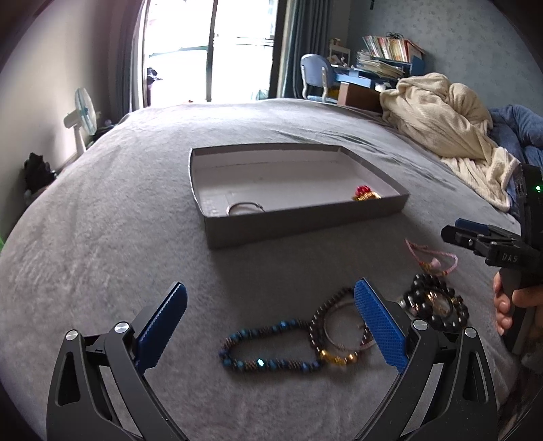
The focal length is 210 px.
For the log: distance between point (93, 203) and point (209, 387)?
(a) 16 cm (b) 28 cm
b
For the log: distance between point (138, 263) and point (232, 351)?
(a) 11 cm (b) 35 cm (c) 24 cm (d) 17 cm
a
For the log: distance between point (261, 159) and point (145, 207)?
(a) 21 cm (b) 10 cm
a
Camera-wise, point (209, 387) or point (106, 233), which is closer?
(a) point (106, 233) (b) point (209, 387)
b
Measured from the camera, is point (145, 207) farther than point (261, 159)?
(a) No (b) Yes
a
